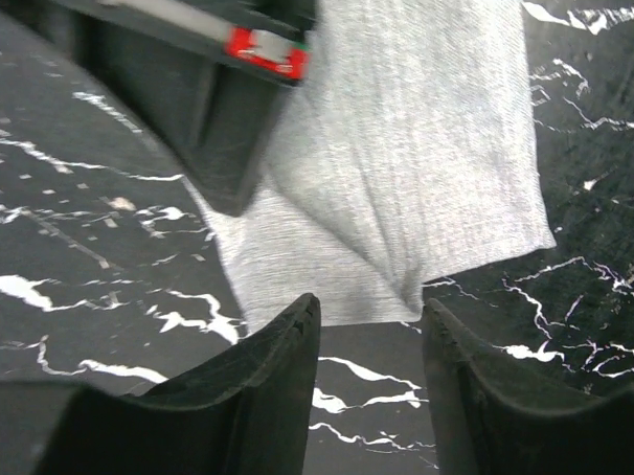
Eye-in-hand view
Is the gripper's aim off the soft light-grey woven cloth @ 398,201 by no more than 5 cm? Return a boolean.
true
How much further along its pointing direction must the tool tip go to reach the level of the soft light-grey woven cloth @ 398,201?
about 67 mm
